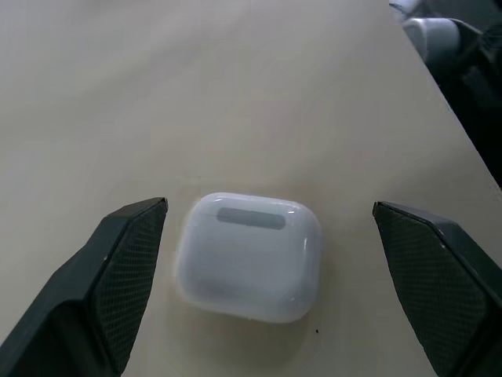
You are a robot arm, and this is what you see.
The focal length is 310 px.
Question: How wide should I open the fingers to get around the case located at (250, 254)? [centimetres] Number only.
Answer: 5.7

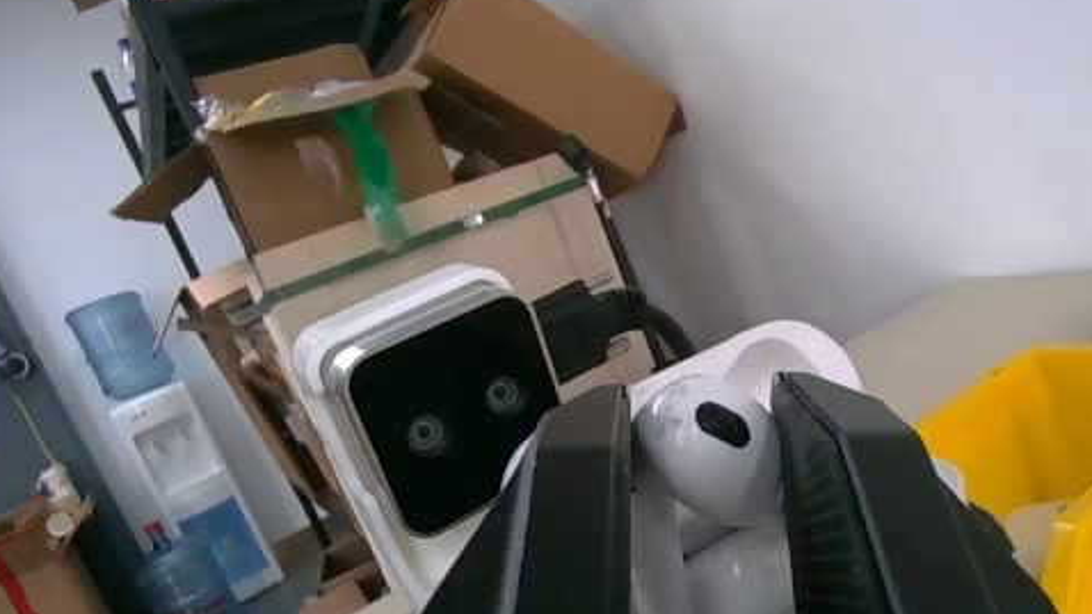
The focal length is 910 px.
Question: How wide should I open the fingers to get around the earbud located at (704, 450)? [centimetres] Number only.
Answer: 1.3

